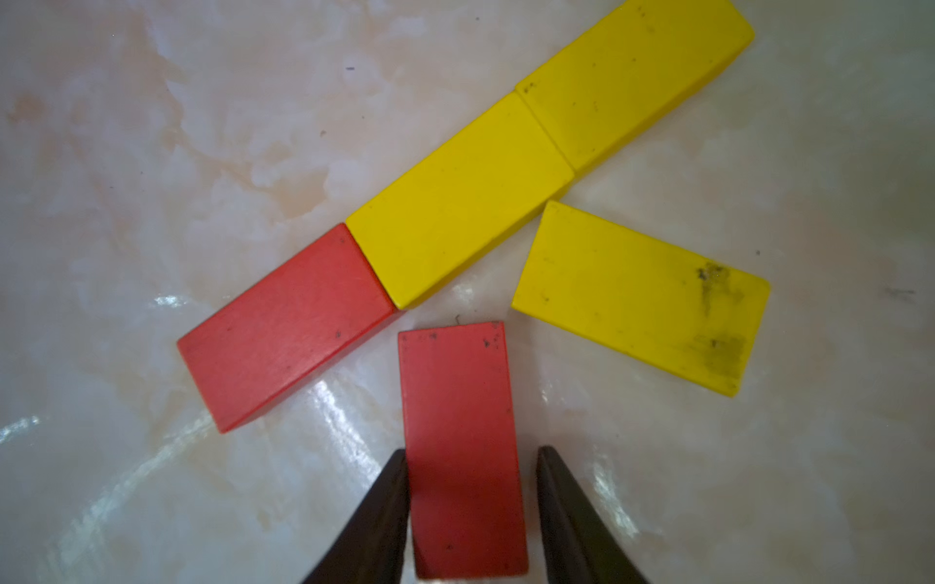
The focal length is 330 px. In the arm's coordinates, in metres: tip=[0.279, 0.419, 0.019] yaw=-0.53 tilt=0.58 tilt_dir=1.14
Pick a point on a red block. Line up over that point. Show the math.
Red block: pixel (469, 528)
Going straight down, the gripper lands at: (470, 469)
Error right in the picture ≈ 0.000 m
Error up in the picture ≈ -0.008 m
Picture right, in the arm's axes = (cos(yaw), sin(yaw)) = (cos(-0.53), sin(-0.53)) = (0.863, -0.506)
Picture up, in the arm's axes = (-sin(yaw), cos(yaw)) = (0.506, 0.863)
Move = error right · picture right + error up · picture up = 0.000 · (0.863, -0.506) + (-0.008) · (0.506, 0.863) = (-0.004, -0.007) m
Goal = tip + move = (0.279, 0.419) + (-0.004, -0.007) = (0.275, 0.412) m
Length of the move = √((-0.004)² + (-0.007)²) = 0.008 m
Already lined up (within 0.02 m)? 0.008 < 0.02, so yes
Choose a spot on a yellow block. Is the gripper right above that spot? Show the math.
Yellow block: pixel (618, 286)
Going straight down, the gripper lands at: (470, 469)
Error right in the picture ≈ 0.042 m
Error up in the picture ≈ 0.050 m
Picture right, in the arm's axes = (cos(yaw), sin(yaw)) = (cos(-0.53), sin(-0.53)) = (0.863, -0.506)
Picture up, in the arm's axes = (-sin(yaw), cos(yaw)) = (0.506, 0.863)
Move = error right · picture right + error up · picture up = 0.042 · (0.863, -0.506) + 0.050 · (0.506, 0.863) = (0.062, 0.022) m
Goal = tip + move = (0.279, 0.419) + (0.062, 0.022) = (0.341, 0.441) m
Length of the move = √(0.062² + 0.022²) = 0.066 m
Lined up (within 0.02 m)? 0.066 ≥ 0.02, so no
